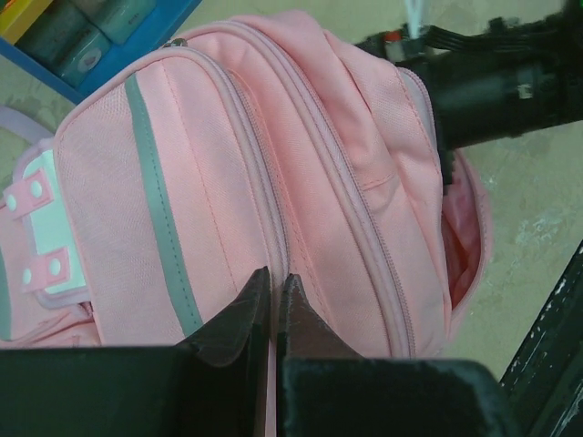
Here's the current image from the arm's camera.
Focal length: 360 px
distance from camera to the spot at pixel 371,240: 6 inches
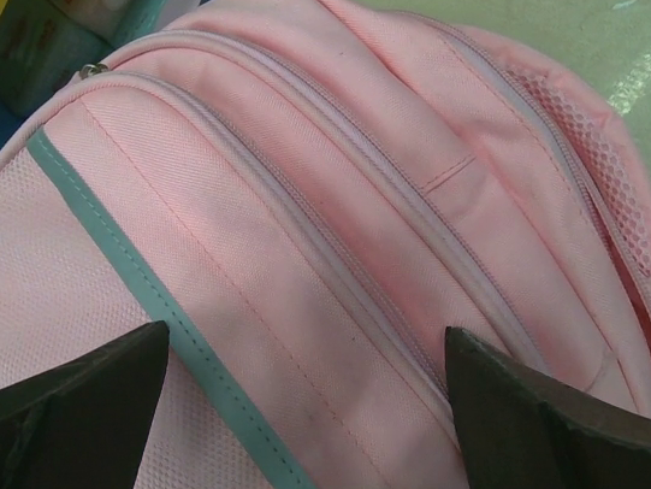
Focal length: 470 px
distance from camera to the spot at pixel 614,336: 6 inches
